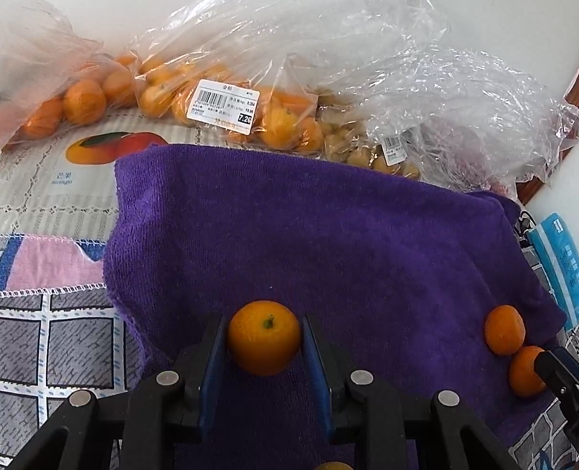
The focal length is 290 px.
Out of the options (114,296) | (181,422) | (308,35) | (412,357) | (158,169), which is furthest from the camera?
(308,35)

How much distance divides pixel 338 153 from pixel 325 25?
12.1 centimetres

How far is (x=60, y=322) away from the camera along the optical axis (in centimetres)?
10.3

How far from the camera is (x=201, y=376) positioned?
2.85 inches

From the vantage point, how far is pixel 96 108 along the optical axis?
0.190m

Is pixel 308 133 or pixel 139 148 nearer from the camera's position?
pixel 139 148

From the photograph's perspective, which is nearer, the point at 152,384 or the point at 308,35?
the point at 152,384

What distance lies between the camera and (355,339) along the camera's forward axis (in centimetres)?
15.3

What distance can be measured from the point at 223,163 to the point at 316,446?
155 millimetres

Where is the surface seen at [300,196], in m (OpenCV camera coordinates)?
(0.007, -0.024, 0.184)

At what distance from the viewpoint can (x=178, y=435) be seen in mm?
59

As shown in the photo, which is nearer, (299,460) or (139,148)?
(299,460)

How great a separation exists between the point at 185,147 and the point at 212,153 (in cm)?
1.5

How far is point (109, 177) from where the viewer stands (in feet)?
0.546

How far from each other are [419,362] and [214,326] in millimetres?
130

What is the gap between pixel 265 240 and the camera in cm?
16.9

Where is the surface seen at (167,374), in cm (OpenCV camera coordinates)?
(-3.4, 4.0, 7.2)

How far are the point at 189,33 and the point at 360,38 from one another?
0.154 meters

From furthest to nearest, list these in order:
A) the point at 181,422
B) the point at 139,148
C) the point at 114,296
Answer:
the point at 139,148, the point at 114,296, the point at 181,422

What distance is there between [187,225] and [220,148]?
50 millimetres

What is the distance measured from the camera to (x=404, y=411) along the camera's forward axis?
65 millimetres

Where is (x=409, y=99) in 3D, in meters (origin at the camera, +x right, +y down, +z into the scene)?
(0.110, -0.122, 0.230)

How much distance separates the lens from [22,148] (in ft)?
0.498
